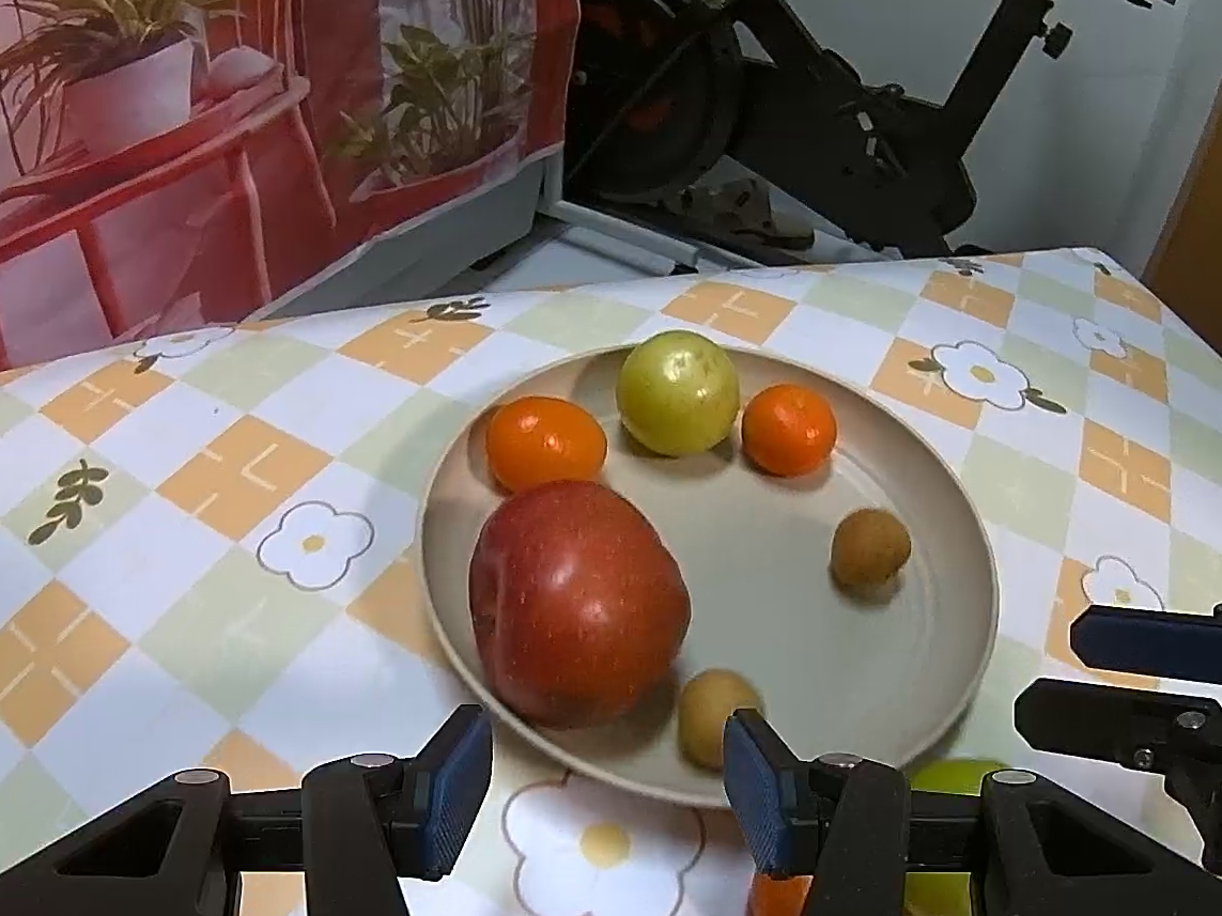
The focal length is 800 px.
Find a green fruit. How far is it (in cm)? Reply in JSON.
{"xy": [675, 381], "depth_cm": 28.9}
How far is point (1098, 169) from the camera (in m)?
1.08
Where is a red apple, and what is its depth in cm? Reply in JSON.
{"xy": [579, 603], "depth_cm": 20.3}
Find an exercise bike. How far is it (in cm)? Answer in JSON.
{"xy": [669, 96], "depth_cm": 114.8}
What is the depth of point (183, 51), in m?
0.58
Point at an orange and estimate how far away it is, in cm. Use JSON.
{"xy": [539, 438], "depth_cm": 27.4}
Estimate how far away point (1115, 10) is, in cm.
87.6
